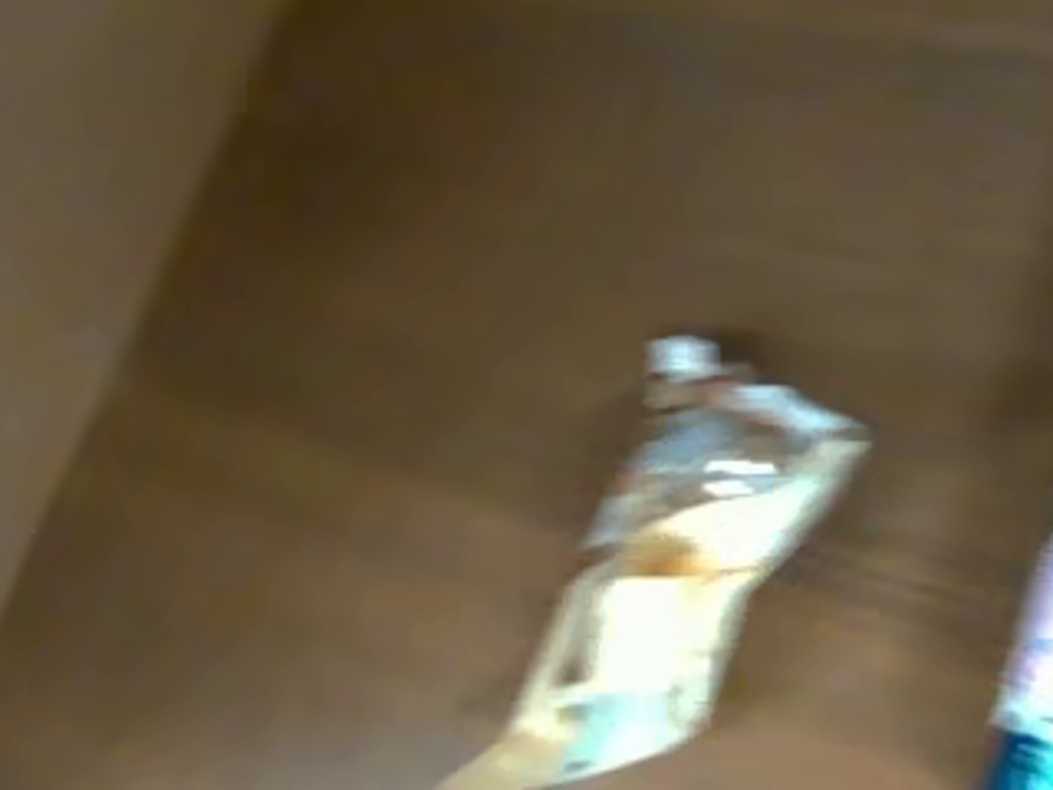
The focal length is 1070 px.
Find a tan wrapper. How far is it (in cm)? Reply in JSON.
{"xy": [738, 475], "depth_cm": 40.0}
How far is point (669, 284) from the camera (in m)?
0.51
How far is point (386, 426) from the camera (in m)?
0.54
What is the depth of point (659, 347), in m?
0.51
